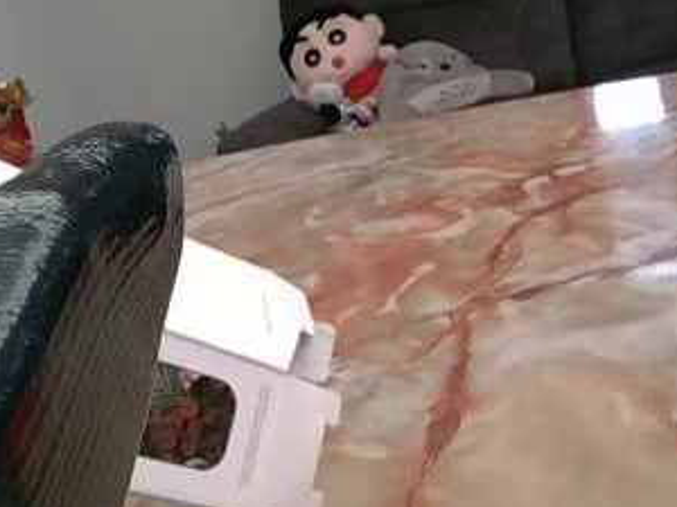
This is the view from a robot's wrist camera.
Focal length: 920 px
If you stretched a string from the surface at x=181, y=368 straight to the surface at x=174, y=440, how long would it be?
27 millimeters.
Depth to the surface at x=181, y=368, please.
358 millimeters.
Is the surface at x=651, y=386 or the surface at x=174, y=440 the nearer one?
The surface at x=174, y=440.
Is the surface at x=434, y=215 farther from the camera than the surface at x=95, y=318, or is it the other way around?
The surface at x=434, y=215.
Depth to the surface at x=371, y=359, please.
528 millimeters.
